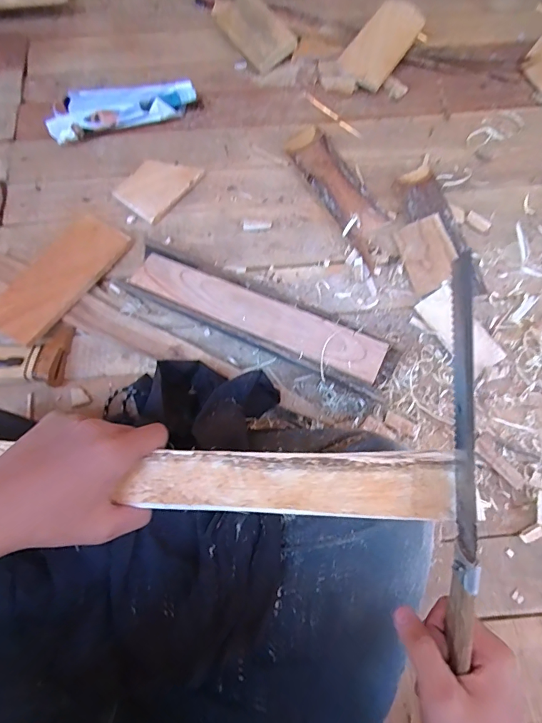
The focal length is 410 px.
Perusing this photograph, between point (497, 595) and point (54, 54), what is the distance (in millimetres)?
1215

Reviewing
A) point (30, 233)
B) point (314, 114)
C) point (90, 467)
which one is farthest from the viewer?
point (314, 114)

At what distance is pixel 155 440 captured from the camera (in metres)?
0.305

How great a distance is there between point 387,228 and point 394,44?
41.7 centimetres

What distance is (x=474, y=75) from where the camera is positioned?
0.834m

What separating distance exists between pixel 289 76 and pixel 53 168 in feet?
1.617

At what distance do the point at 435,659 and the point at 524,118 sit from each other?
0.916 m

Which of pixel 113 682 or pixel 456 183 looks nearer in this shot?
pixel 113 682

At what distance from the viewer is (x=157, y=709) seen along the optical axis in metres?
0.337

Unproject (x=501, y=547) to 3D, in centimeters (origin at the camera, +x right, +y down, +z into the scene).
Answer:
(29.9, 24.2, 53.9)

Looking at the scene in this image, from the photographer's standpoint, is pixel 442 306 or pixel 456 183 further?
pixel 456 183

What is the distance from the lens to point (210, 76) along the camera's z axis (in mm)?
833

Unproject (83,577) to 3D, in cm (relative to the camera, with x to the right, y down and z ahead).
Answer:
(-16.8, 19.3, 37.2)

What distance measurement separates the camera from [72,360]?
636mm

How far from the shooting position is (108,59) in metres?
0.829

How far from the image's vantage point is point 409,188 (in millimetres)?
705

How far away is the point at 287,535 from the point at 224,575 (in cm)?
6.7

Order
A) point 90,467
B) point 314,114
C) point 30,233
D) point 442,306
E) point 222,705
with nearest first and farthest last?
point 90,467 < point 222,705 < point 442,306 < point 30,233 < point 314,114

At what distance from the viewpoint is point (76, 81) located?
0.813 metres

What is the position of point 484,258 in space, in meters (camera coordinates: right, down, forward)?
(0.351, -0.169, 0.681)

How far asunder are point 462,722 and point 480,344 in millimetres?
481

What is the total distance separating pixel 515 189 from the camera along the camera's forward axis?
73.4 cm

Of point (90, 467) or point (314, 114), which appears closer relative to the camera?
point (90, 467)
